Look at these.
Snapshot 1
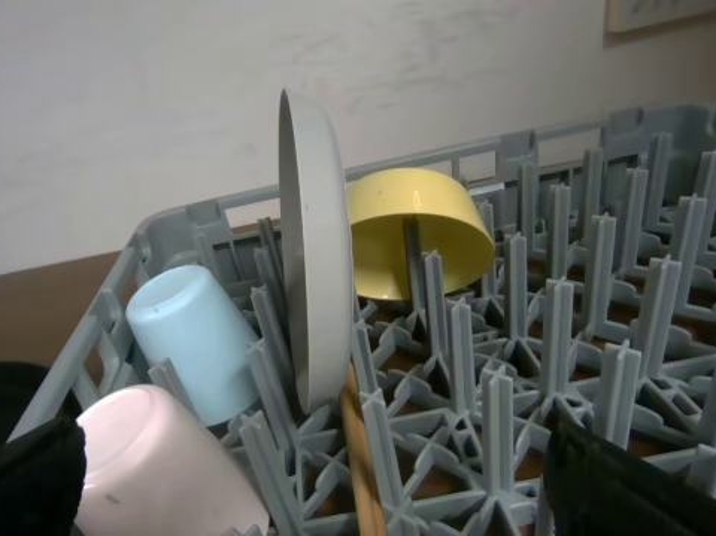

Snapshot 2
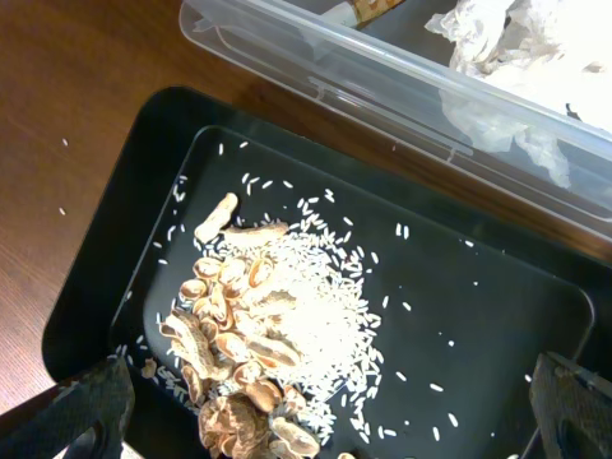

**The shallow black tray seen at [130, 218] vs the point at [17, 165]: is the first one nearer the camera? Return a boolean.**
true

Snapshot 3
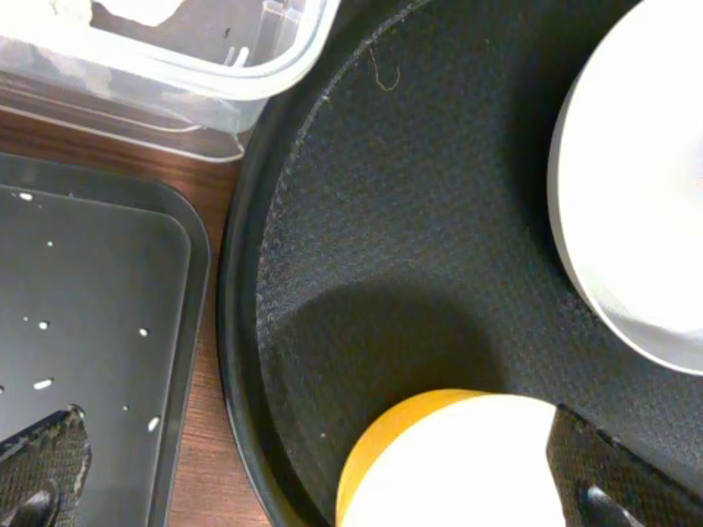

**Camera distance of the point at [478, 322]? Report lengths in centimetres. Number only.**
22.8

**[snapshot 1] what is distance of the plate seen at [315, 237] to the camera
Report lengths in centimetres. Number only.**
20.5

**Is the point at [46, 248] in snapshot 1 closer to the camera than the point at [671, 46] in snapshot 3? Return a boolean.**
false

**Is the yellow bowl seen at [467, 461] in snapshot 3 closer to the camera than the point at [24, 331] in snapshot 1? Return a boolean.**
true

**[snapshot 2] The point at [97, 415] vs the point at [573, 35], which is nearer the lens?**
point at [97, 415]

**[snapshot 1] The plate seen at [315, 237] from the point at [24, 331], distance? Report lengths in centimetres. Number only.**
44.3

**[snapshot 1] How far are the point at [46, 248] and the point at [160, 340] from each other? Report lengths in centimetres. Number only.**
46.2

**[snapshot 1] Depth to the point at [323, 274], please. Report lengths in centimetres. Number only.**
20.7

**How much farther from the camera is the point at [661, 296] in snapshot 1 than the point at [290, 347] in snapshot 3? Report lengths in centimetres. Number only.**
6.2

